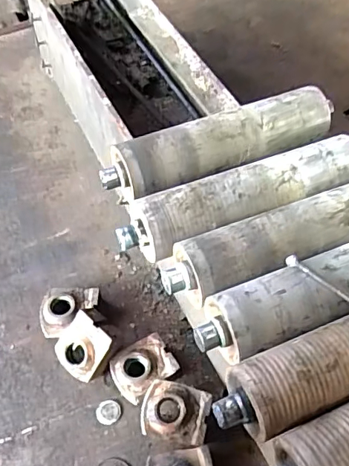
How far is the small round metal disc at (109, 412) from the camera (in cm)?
152.5
